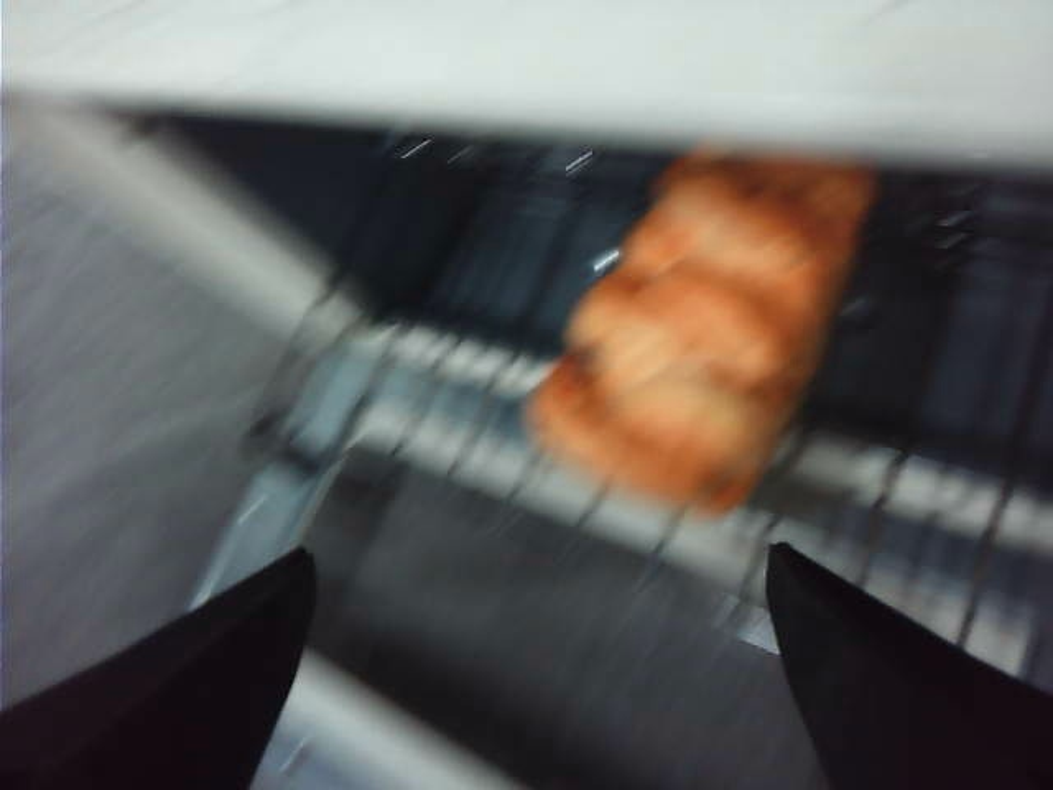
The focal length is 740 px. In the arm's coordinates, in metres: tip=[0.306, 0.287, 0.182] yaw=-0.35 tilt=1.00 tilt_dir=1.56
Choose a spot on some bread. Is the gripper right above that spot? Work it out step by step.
Bread: pixel (708, 329)
Spot straight below the gripper: (750, 705)
Error right in the picture: about 0.027 m (measured parallel to the ground, though from here the point appears left of the landing spot)
Error up in the picture: about 0.058 m
Picture right, in the arm's axes = (cos(yaw), sin(yaw)) = (cos(-0.35), sin(-0.35)) = (0.939, -0.343)
Picture up, in the arm's axes = (-sin(yaw), cos(yaw)) = (0.343, 0.939)
Move = error right * picture right + error up * picture up = 0.027 * (0.939, -0.343) + 0.058 * (0.343, 0.939) = (0.045, 0.045) m
Goal = tip + move = (0.306, 0.287) + (0.045, 0.045) = (0.351, 0.332) m
Length of the move = sqrt(0.045^2 + 0.045^2) = 0.064 m
Lined up (within 0.02 m)? 0.064 >= 0.02, so no
